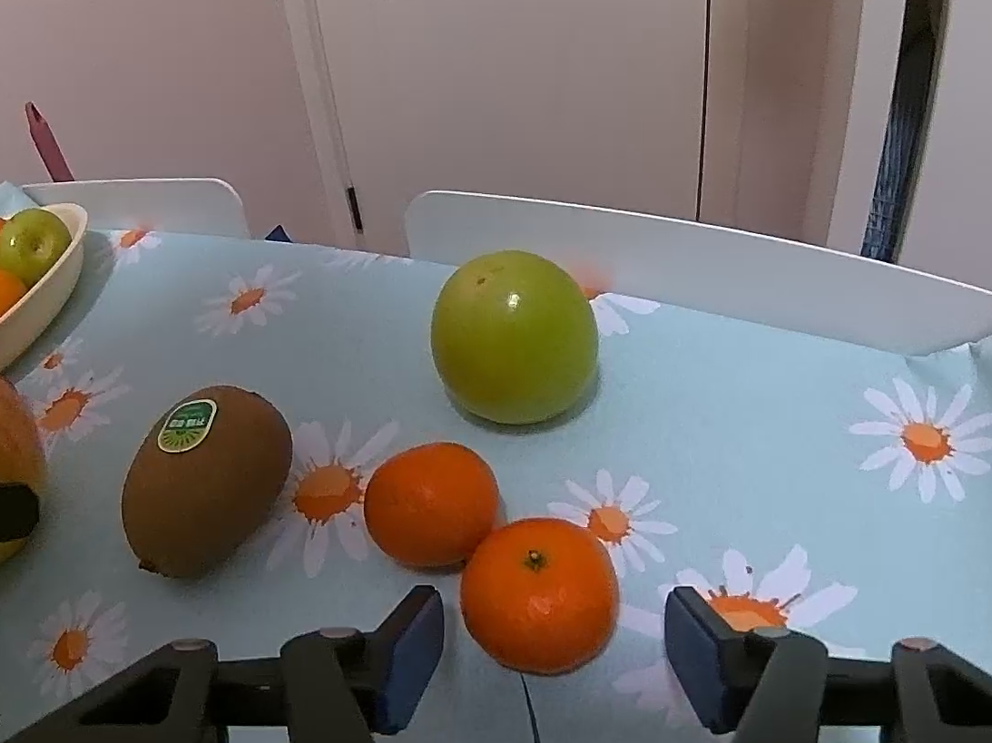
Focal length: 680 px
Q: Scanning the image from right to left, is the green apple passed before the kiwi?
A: yes
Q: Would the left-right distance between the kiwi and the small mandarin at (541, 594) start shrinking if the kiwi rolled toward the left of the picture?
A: no
